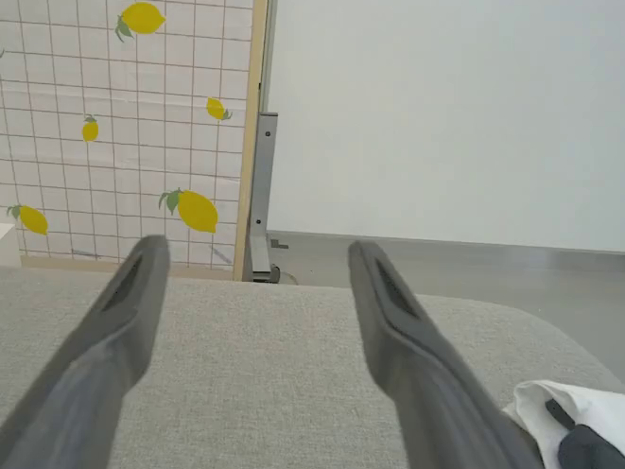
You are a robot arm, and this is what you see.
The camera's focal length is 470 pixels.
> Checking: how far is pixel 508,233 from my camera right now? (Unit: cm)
about 124.2 centimeters
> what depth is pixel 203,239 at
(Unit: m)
about 0.948 meters
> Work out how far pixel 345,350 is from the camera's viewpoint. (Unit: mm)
about 372 millimeters
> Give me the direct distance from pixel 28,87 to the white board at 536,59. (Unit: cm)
about 102.9 centimeters
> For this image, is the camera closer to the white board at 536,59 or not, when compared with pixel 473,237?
yes
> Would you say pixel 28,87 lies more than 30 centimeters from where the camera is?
yes
